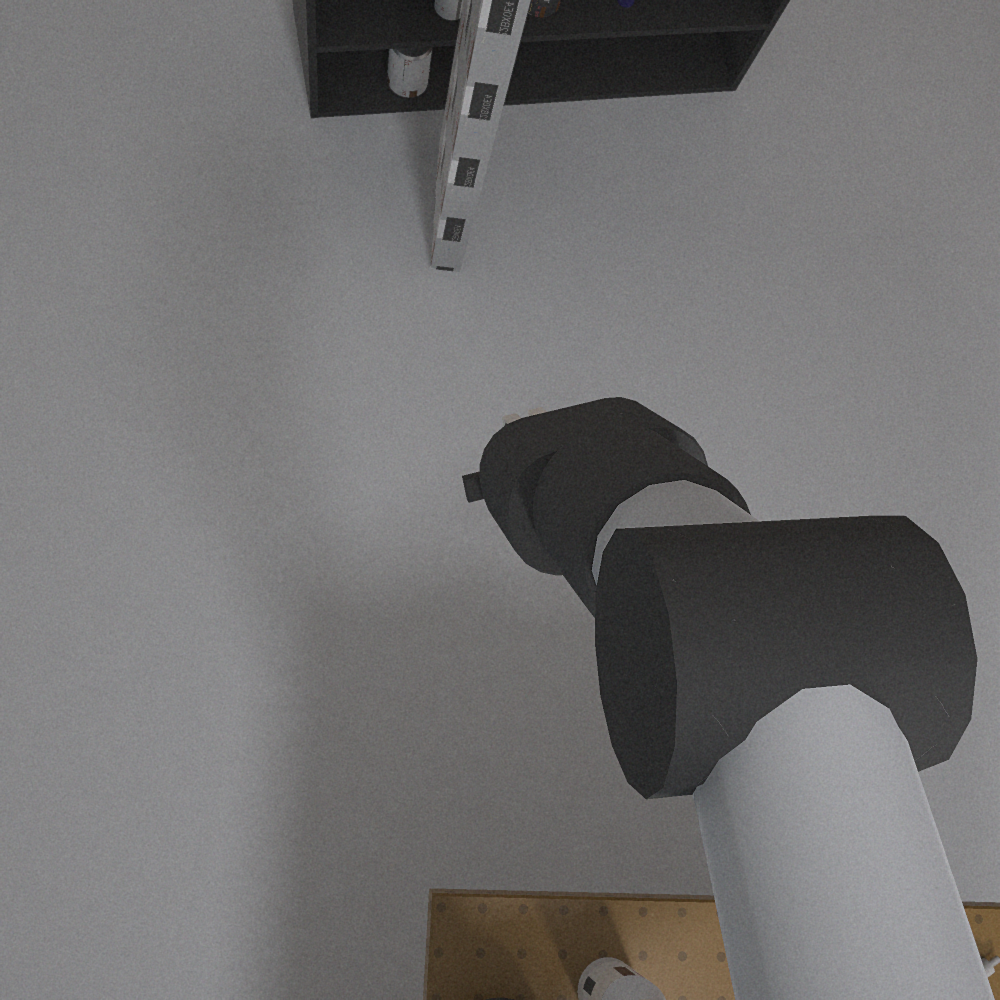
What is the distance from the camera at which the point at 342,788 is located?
1.531 m

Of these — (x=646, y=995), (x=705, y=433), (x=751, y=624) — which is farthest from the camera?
(x=705, y=433)

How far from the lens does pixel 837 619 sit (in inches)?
9.27

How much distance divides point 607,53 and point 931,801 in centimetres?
147.6

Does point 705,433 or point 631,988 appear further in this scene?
point 705,433

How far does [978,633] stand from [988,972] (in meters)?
1.089

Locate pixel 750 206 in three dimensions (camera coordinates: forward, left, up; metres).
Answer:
(1.901, -0.476, 0.558)

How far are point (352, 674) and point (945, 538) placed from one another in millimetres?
1076

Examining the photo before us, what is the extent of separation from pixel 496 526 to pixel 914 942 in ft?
4.826

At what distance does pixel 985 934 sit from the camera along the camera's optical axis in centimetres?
80.3

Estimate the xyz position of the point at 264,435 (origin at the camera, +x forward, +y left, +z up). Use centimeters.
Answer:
(164.5, 38.7, 10.6)

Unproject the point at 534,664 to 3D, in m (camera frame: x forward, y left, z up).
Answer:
(1.624, -0.056, -0.267)

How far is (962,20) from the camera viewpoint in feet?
6.872

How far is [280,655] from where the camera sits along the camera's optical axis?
156.4 cm

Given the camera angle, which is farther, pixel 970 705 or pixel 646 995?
pixel 646 995

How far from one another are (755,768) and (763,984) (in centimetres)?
4.4

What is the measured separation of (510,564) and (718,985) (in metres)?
0.946

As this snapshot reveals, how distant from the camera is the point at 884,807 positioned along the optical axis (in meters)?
0.218

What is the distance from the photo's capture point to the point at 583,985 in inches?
28.85

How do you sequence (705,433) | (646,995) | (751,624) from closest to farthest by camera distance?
1. (751,624)
2. (646,995)
3. (705,433)

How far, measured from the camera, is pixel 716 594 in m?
0.234

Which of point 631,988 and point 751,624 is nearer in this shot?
point 751,624

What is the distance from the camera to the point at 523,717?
160.0 cm
